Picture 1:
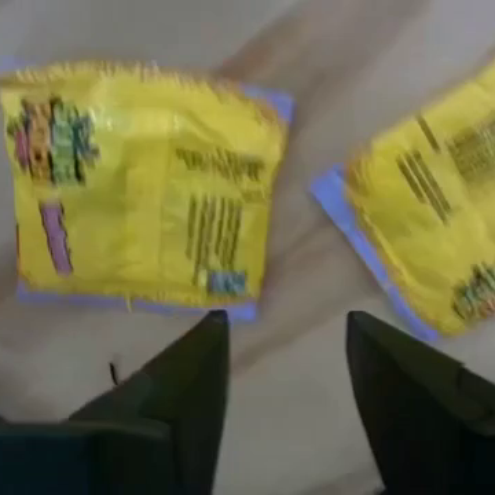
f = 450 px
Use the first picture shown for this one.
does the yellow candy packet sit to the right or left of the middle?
Left

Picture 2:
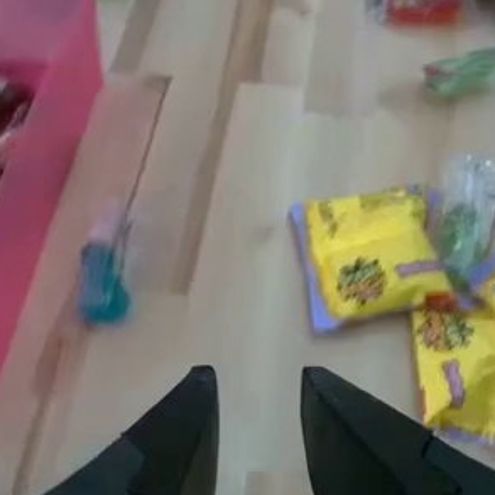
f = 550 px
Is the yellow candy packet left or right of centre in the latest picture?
Right

